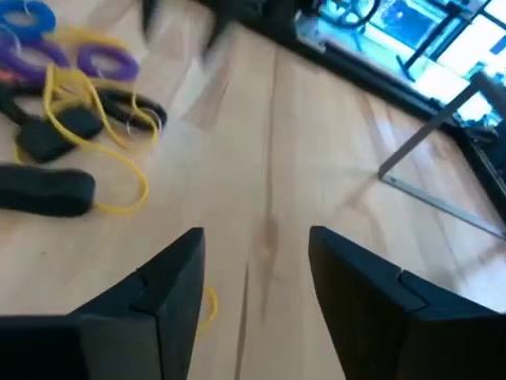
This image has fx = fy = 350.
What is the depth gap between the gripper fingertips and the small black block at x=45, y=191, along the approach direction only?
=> 2.6 in or so.
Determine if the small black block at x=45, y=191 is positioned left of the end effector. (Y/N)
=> Y
